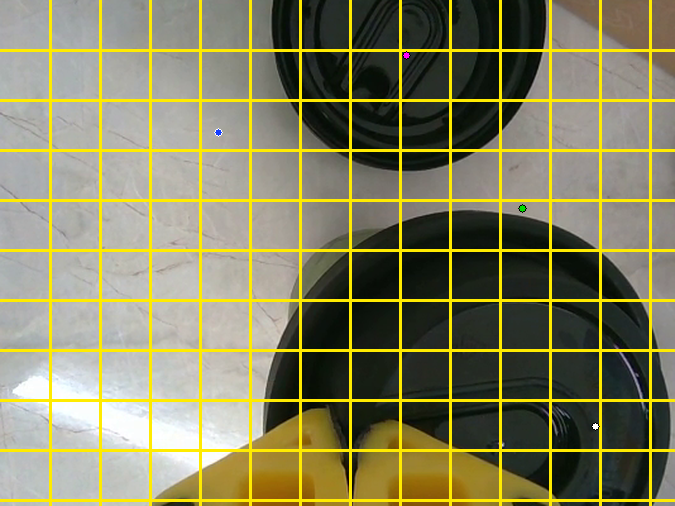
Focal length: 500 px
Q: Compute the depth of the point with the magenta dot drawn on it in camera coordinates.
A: 17.6 centimetres
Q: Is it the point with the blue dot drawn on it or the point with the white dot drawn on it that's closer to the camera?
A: the point with the white dot drawn on it
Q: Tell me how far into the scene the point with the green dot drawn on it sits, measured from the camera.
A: 21.4 centimetres
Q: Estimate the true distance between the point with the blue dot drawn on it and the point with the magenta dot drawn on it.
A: 7.5 centimetres
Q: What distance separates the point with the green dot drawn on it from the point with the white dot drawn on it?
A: 13.5 centimetres
